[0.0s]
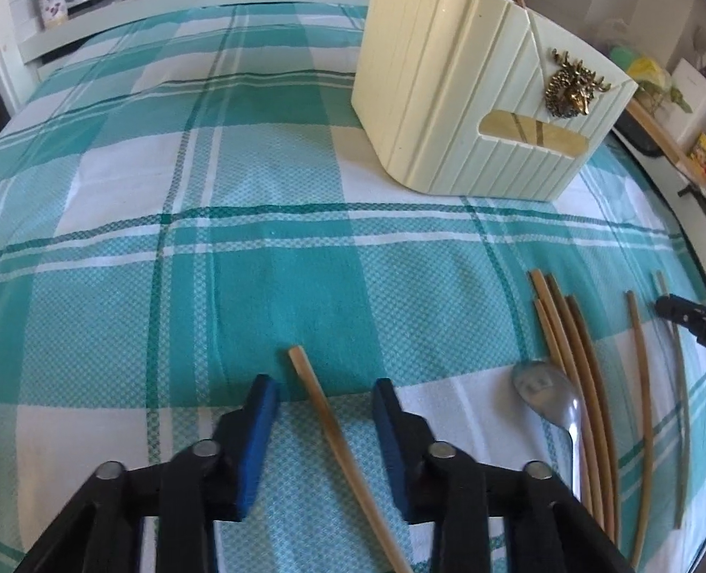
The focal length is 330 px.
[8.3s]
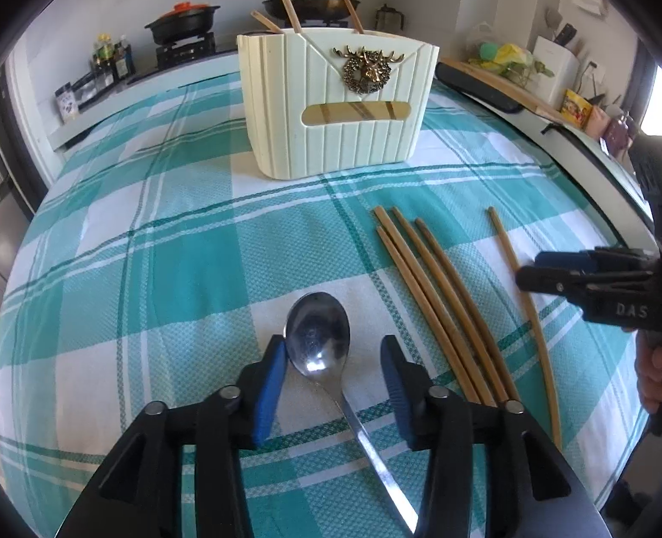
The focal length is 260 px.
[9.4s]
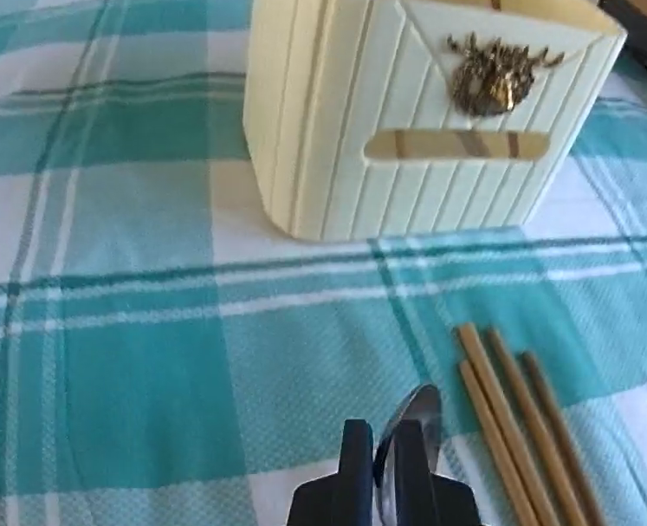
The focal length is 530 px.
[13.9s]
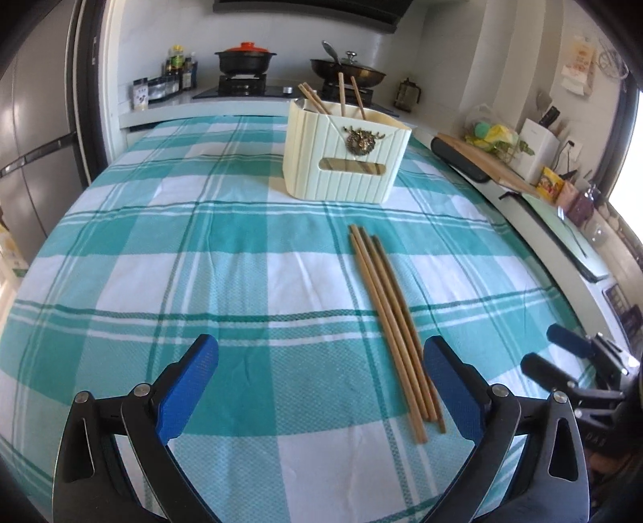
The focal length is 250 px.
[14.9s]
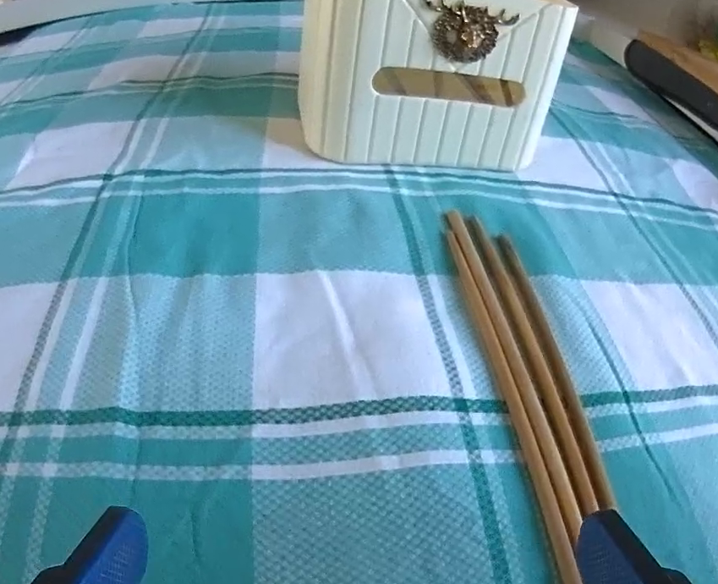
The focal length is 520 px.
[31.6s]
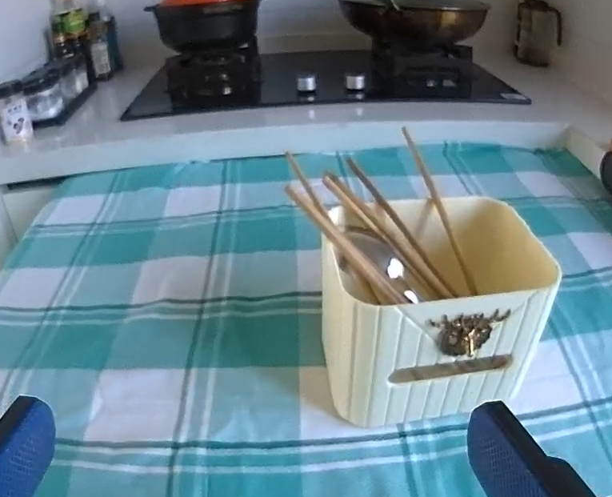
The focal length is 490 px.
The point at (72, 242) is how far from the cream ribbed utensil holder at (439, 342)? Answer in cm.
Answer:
48.4
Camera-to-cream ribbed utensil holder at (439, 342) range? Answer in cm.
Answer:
31.6
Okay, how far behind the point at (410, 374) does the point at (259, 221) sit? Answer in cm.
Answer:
27.9
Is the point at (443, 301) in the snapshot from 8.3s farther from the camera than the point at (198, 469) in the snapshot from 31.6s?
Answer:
no
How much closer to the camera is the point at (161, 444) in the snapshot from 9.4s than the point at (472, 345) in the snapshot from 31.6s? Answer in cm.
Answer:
13.8
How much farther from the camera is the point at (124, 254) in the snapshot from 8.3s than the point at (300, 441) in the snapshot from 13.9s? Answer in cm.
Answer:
2.8
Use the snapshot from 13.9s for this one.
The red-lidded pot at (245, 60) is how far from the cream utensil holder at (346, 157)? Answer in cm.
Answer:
78.3
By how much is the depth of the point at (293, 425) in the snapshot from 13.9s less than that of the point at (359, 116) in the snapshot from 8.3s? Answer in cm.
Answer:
4.3
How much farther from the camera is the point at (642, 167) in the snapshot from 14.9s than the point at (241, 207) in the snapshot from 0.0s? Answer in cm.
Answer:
23.5
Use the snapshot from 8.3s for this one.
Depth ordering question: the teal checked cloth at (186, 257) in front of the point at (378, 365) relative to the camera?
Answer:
no
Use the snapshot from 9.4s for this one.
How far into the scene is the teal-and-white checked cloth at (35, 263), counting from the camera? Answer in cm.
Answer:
22.7
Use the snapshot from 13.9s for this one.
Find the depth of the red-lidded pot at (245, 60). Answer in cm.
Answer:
66.0
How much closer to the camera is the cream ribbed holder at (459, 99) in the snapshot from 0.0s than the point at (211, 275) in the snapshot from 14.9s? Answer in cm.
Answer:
10.2
